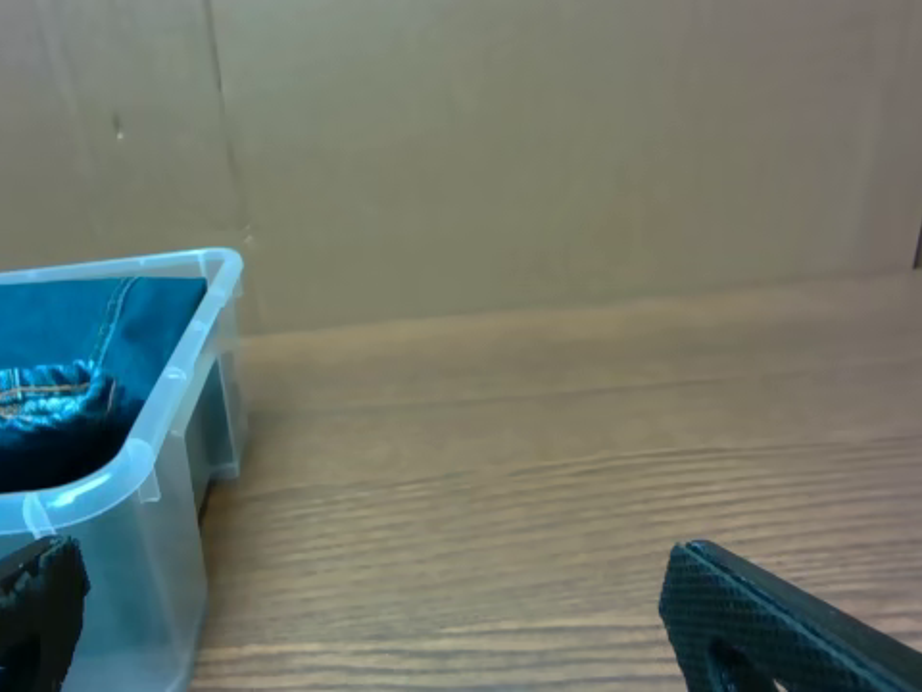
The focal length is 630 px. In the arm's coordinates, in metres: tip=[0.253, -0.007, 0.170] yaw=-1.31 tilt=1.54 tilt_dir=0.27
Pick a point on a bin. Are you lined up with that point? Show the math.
Bin: pixel (129, 558)
Where the gripper would land if lowered vertically: below the picture
Gap right in the picture ≈ -0.105 m
Gap up in the picture ≈ 0.107 m
Picture right, in the arm's axes = (cos(yaw), sin(yaw)) = (cos(-1.31), sin(-1.31)) = (0.258, -0.966)
Picture up, in the arm's axes = (-sin(yaw), cos(yaw)) = (0.966, 0.258)
Move = gap right × picture right + gap up × picture up = -0.105 × (0.258, -0.966) + 0.107 × (0.966, 0.258) = (0.076, 0.129) m
Target = tip + move = (0.253, -0.007) + (0.076, 0.129) = (0.329, 0.122) m
Length of the move = √(0.076² + 0.129²) = 0.150 m
Lined up (within 0.02 m)? 0.150 ≥ 0.02, so no
